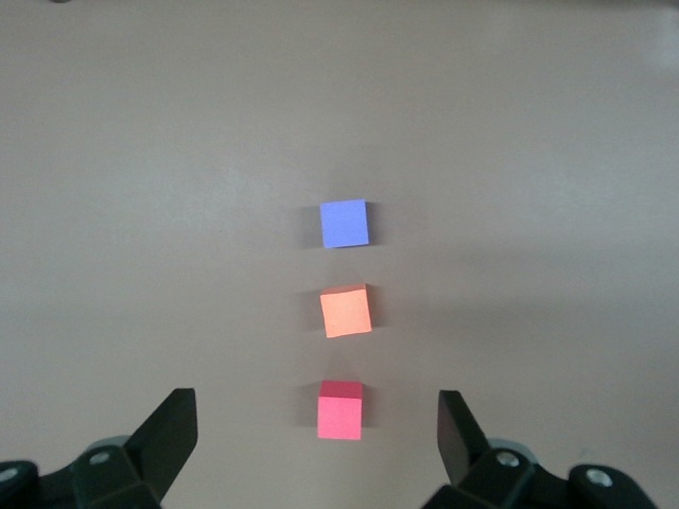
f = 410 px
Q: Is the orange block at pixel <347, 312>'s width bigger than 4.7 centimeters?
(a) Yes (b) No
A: a
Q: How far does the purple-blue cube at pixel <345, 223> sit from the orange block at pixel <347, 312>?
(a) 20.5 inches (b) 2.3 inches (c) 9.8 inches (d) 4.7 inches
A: d
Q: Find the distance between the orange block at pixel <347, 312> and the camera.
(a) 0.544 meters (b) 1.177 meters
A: a
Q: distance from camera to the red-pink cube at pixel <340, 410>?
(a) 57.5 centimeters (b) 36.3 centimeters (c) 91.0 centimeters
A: a
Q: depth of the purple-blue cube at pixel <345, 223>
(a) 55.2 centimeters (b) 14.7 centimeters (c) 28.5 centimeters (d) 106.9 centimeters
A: a
